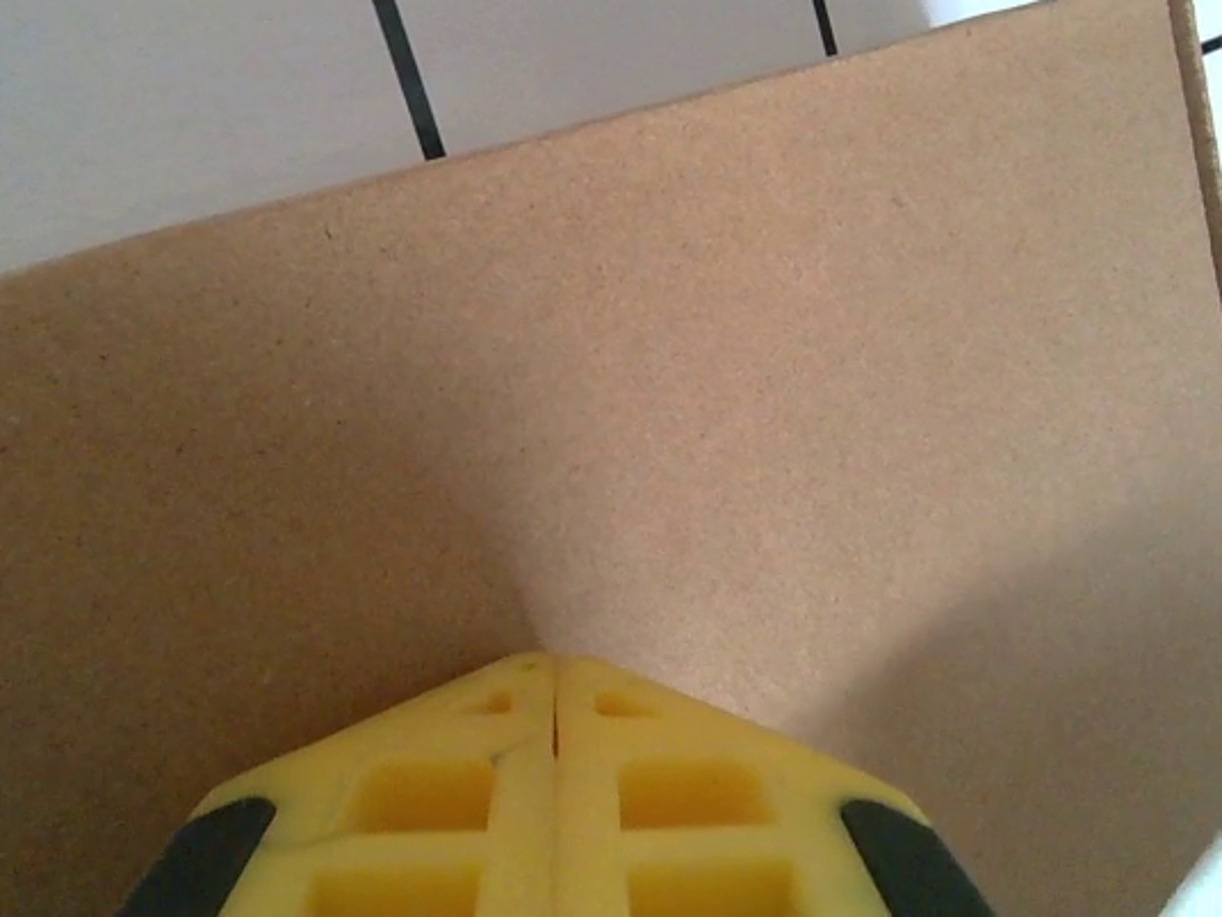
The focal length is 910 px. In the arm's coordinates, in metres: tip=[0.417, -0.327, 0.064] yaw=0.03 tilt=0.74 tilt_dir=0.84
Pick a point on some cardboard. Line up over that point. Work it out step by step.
Cardboard: at (824, 398)
Going straight down, the gripper lands at: (532, 695)
Offset right in the image ≈ 0.043 m
Offset up in the image ≈ 0.032 m
Image right, in the arm's axes = (cos(yaw), sin(yaw)) = (cos(0.03), sin(0.03)) = (1.000, 0.030)
Image up, in the arm's axes = (-sin(yaw), cos(yaw)) = (-0.030, 1.000)
Move = offset right × image right + offset up × image up = 0.043 × (1.000, 0.030) + 0.032 × (-0.030, 1.000) = (0.042, 0.033) m
Target = tip + move = (0.417, -0.327) + (0.042, 0.033) = (0.459, -0.294) m
Distance to move = √(0.042² + 0.033²) = 0.053 m
Lined up to begin with (within 0.02 m)? 0.053 ≥ 0.02, so no
